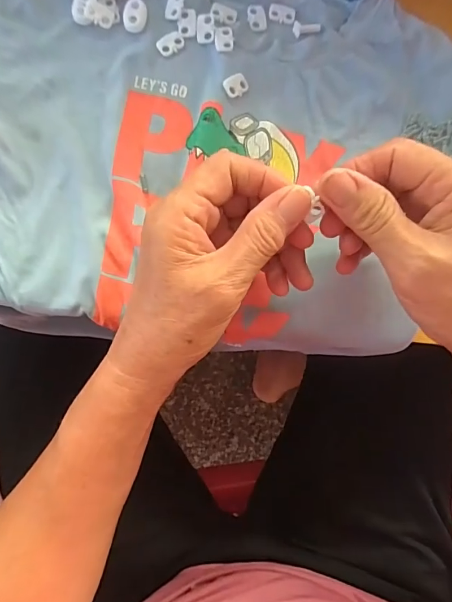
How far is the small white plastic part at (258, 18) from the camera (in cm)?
28.0
